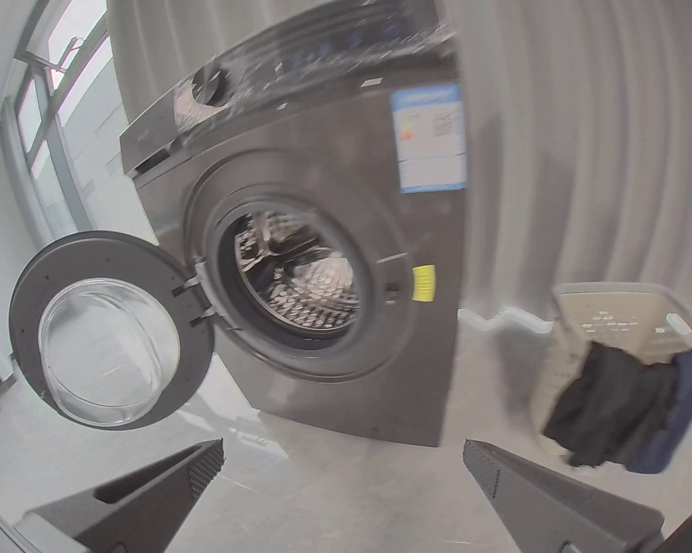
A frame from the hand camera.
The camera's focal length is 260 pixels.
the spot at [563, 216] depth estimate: 26.6 inches.
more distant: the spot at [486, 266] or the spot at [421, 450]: The spot at [486, 266].
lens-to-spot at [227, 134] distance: 12.6 inches.
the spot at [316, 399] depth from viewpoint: 22.8 inches.
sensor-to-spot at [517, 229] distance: 30.9 inches.
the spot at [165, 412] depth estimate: 18.5 inches.
